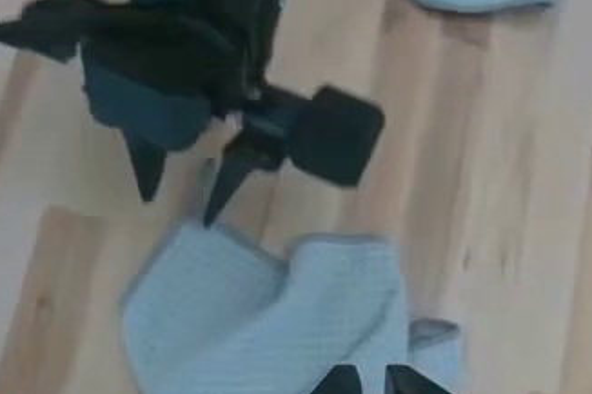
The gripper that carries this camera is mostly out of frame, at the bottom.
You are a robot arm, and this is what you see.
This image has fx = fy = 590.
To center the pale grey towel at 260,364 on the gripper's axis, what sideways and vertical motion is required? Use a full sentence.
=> In the end effector's frame, pointing the fingers straight at the pale grey towel at 260,364 calls for a shift of 0.046 meters to the left and 0.121 meters down.
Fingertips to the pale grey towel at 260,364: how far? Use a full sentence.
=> The gap from the gripper tips to the pale grey towel at 260,364 is around 0.266 meters.
